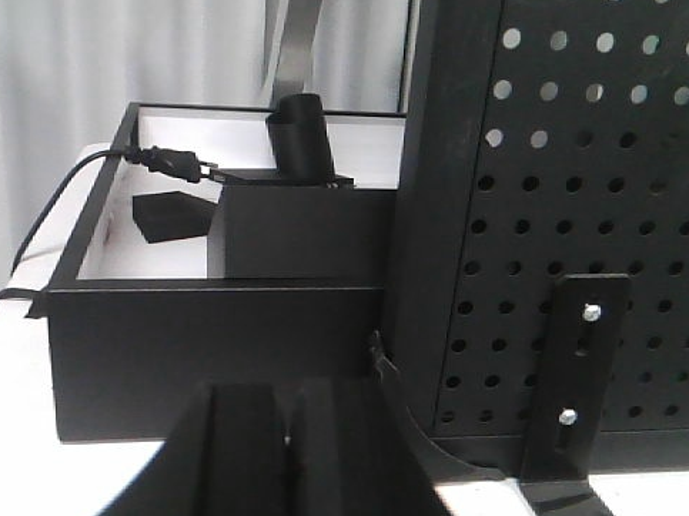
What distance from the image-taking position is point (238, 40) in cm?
92.6

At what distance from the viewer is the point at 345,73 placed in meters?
0.951

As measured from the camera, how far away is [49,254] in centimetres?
45.6

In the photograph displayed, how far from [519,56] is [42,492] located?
0.772 ft

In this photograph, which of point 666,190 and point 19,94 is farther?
point 19,94

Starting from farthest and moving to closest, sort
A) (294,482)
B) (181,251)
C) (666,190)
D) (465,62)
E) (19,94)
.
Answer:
(19,94)
(181,251)
(666,190)
(465,62)
(294,482)

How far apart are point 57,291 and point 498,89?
178 millimetres

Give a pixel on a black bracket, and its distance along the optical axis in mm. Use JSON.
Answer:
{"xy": [578, 368], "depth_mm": 279}

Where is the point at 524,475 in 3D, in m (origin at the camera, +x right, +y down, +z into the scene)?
(0.072, 0.088, 0.294)

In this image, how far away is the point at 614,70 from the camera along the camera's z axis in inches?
9.65

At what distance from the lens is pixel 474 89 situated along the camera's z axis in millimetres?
238

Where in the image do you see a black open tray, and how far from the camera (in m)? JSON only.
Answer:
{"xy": [206, 352], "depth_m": 0.287}

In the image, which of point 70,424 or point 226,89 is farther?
point 226,89

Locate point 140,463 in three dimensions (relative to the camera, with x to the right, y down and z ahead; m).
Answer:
(-0.083, 0.084, 0.284)

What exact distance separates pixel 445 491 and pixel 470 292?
0.085 metres

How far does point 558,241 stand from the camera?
0.263 meters

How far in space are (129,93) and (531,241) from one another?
0.780m

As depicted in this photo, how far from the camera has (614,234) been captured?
0.267 m

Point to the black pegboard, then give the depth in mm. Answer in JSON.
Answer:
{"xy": [618, 181], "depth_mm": 260}

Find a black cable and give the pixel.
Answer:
[179, 164]

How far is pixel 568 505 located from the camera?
28.5 cm
